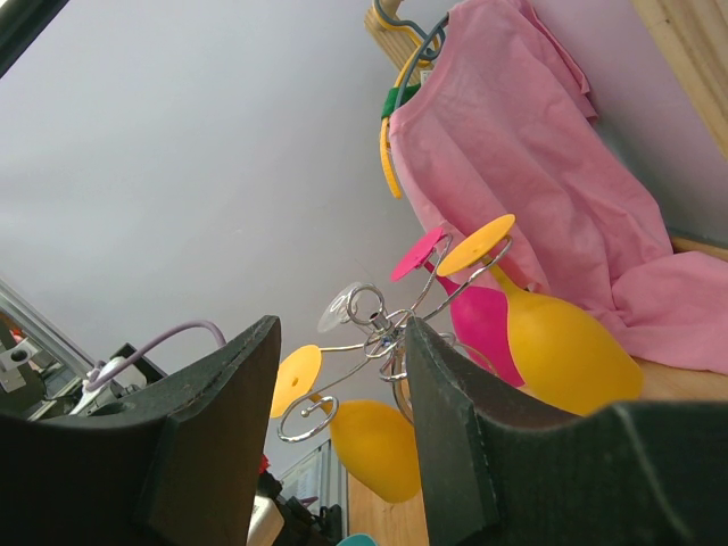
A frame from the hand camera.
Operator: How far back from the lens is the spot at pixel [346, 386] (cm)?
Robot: Depth: 94.8 cm.
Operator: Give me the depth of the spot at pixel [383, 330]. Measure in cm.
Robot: Approximately 38.0 cm.
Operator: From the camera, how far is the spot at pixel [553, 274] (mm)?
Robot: 661 mm from the camera.
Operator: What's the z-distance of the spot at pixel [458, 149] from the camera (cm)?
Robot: It's 57.1 cm away.
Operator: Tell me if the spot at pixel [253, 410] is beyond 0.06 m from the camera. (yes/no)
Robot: Yes
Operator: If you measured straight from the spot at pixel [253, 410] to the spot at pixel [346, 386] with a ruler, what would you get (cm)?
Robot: Looks like 86.2 cm.
